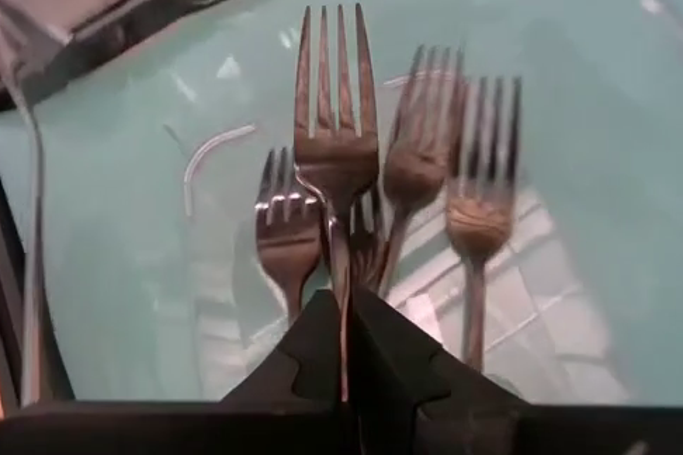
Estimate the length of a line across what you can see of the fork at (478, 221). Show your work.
Physical span ≈ 2.5 cm
Edge pixels: (446, 220), (512, 224)
Span in pixels = √((512 - 446)² + (224 - 220)²) = 66 px
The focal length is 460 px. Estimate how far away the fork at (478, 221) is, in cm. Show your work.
Depth = focal length × physical span / span in pixels = 460 × 2.5 / 66 = 17.4 cm
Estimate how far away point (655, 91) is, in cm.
19.2
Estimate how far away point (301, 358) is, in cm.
7.0
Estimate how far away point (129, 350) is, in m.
0.197
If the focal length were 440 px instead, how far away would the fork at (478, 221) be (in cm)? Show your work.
Depth = focal length × physical span / span in pixels = 440 × 2.5 / 66 = 16.7 cm
